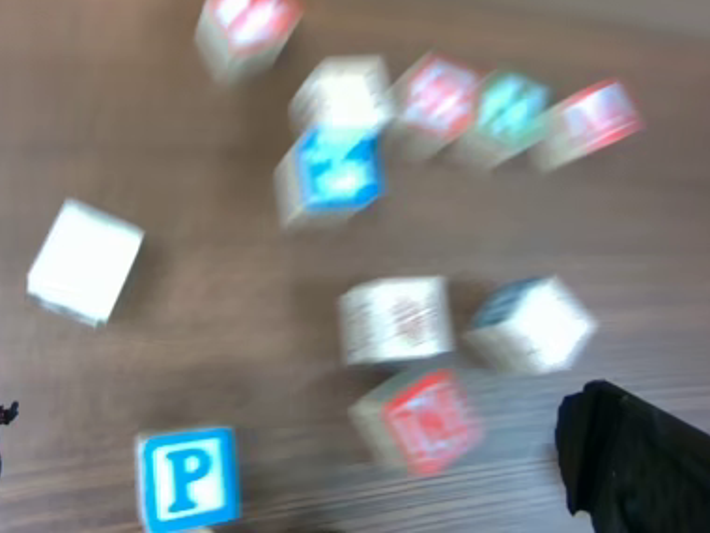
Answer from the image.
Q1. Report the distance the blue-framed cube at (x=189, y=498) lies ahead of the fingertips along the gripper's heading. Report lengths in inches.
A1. Roughly 2.6 in.

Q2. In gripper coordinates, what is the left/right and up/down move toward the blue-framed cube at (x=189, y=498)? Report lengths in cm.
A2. Left 3.3 cm / down 10.7 cm.

